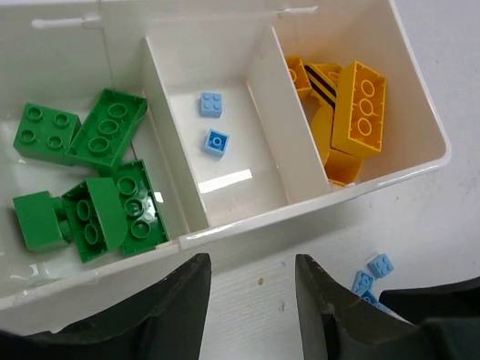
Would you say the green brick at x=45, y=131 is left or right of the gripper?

left

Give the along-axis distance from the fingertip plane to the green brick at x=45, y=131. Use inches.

4 inches

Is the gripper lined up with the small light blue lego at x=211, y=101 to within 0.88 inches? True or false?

false

